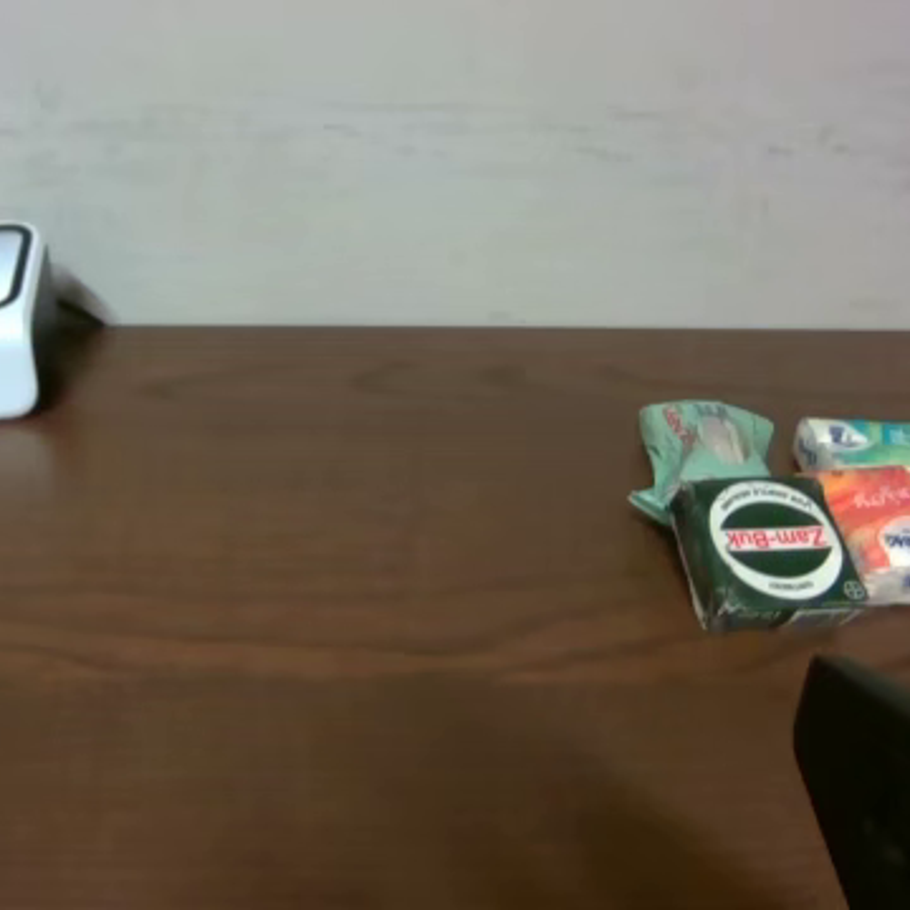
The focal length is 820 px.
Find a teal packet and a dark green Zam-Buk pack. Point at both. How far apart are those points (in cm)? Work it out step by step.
Teal packet: at (703, 438), depth: about 41.7 cm
Dark green Zam-Buk pack: at (772, 572), depth: about 33.5 cm
Difference across the image: about 5.7 cm
Depth difference = 41.7 - 33.5 = 8.2 cm
Straight-line distance = sqrt(difference across the image^2 + depth difference^2) = sqrt(5.7^2 + 8.2^2) = 10.0 cm
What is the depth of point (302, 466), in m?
0.454
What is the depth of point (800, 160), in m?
0.550
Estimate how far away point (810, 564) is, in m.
0.337
